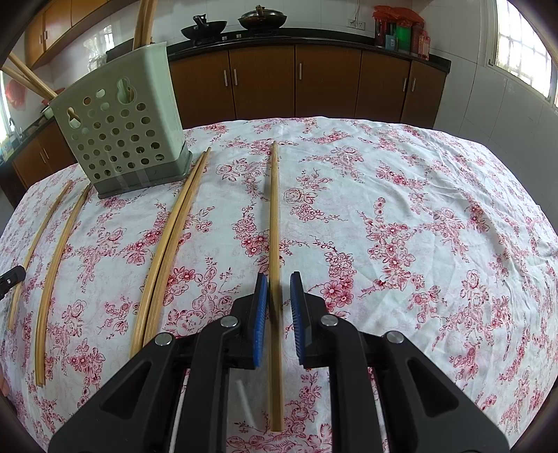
am i right that the spot at (x=239, y=127) is further from camera than the pale green perforated utensil holder at (x=122, y=132)
Yes.
am i right that the spot at (x=208, y=90) is further from camera than the spot at (x=185, y=291)
Yes.
am i right that the spot at (x=254, y=55) is further from camera than the spot at (x=205, y=105)
No.
am i right that the spot at (x=279, y=146) is further from camera than the spot at (x=339, y=84)
No.
I need the actual distance from the spot at (x=339, y=84) to the pale green perforated utensil holder at (x=122, y=132), not the on-screen one. Measure in cm. A rough figure will do. Digits only.
130
In three-dimensional space, how far apart are the spot at (x=205, y=105) and the spot at (x=208, y=90) (cm)? A rough figure will do. Digits only.
10
